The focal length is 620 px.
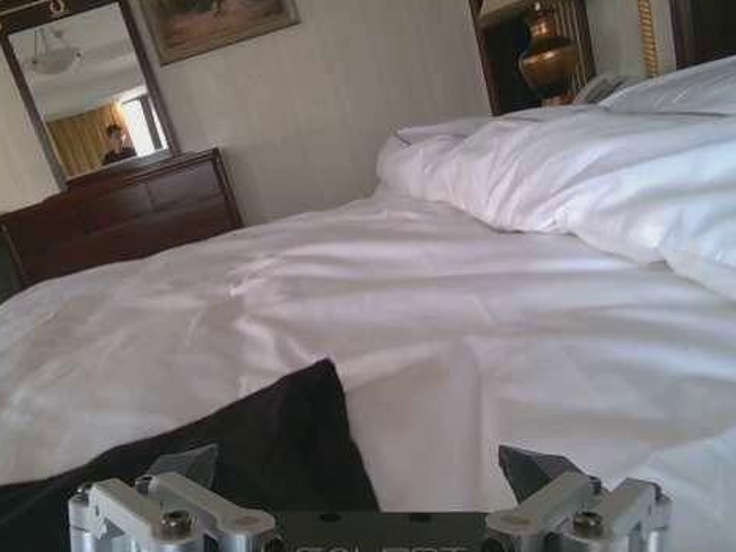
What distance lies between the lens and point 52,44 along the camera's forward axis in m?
3.204

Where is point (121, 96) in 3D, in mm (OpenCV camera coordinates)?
(-1335, -973, 3323)

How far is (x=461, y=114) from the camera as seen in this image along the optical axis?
12.080 feet

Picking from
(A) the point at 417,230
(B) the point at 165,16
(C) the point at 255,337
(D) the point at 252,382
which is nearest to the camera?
(D) the point at 252,382

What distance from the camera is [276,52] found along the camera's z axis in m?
3.458

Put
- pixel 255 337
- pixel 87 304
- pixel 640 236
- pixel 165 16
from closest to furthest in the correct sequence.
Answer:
pixel 640 236 → pixel 255 337 → pixel 87 304 → pixel 165 16

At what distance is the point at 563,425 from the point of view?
0.338 meters

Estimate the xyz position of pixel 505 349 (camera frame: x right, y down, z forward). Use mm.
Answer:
(94, 51, 426)

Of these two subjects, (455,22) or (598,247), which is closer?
(598,247)

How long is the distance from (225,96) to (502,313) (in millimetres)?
3213

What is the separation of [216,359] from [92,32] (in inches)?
125.61

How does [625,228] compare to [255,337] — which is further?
[255,337]

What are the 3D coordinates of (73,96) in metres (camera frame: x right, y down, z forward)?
(-1.587, -0.967, 3.278)

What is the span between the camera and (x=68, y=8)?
3.183m

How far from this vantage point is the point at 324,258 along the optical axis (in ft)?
2.938

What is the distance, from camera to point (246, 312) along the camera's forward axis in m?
0.771

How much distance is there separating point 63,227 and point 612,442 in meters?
3.144

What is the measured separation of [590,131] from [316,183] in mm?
3040

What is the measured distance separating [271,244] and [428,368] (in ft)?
2.598

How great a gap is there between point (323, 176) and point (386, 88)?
0.609 metres

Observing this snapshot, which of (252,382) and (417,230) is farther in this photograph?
(417,230)

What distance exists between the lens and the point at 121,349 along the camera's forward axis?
0.753m

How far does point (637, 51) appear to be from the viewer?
223.9 centimetres
